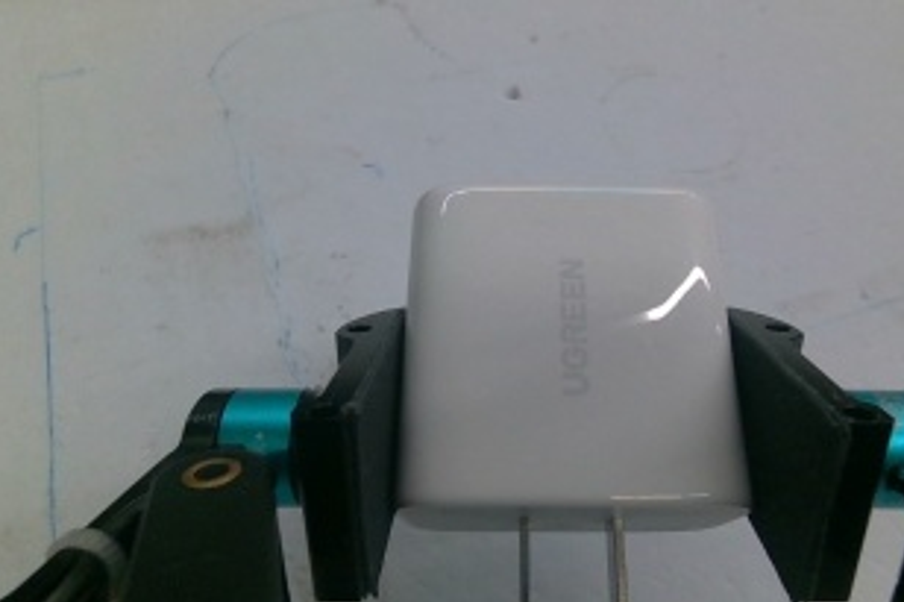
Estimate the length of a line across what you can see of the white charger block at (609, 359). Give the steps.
Physical span ≈ 4.8 cm
Endpoints: (406, 359), (729, 359)
Apparent span = 729 − 406 = 323 px
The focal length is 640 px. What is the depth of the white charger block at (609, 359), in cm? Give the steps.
Distance from the camera = focal length × physical span ÷ apparent span = 640 × 4.8 ÷ 323 = 9.5 cm
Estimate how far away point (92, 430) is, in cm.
14.2
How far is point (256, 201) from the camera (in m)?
0.182
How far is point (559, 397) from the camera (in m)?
0.089
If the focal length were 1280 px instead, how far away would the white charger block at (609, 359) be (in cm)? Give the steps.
Distance from the camera = focal length × physical span ÷ apparent span = 1280 × 4.8 ÷ 323 = 19.0 cm
